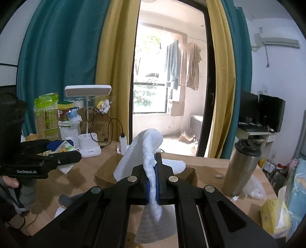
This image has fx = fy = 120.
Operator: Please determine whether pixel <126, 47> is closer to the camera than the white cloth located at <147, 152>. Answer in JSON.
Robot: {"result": false}
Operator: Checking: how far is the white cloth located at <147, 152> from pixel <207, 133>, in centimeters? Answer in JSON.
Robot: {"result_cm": 127.2}
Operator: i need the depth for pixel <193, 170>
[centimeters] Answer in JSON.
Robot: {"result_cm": 30.8}
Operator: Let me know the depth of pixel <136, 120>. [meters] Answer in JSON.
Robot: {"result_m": 2.409}
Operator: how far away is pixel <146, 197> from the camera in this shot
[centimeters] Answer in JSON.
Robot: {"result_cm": 6.8}
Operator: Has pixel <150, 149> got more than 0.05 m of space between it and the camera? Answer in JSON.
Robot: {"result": true}
